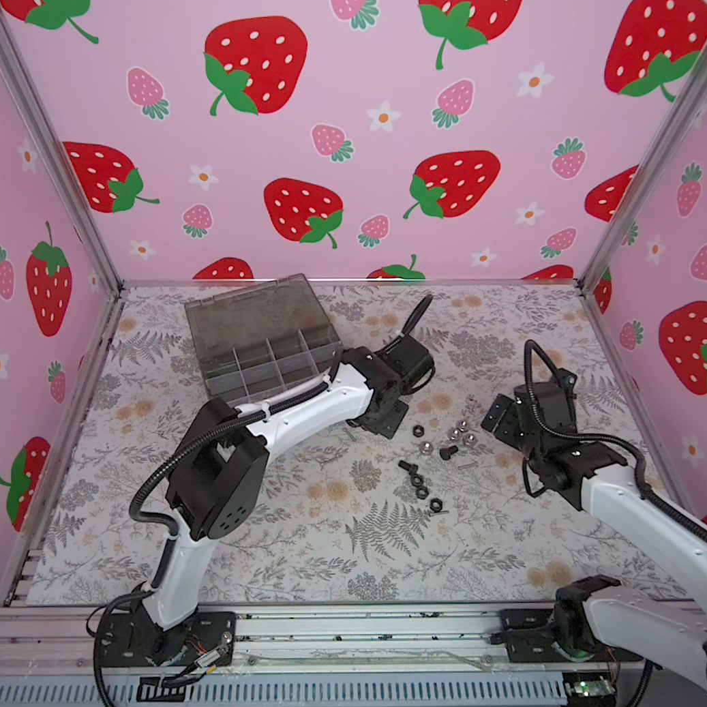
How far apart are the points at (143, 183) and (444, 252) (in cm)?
70.1
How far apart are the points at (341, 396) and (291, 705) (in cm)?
46.8
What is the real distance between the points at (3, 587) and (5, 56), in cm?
89.2
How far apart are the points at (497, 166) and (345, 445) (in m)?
0.652
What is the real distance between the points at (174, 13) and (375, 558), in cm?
96.3
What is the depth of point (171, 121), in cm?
94.9
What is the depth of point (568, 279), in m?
1.264
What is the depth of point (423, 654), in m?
0.742
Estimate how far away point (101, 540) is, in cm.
85.5
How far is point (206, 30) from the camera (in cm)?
84.1
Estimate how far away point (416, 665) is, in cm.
74.2
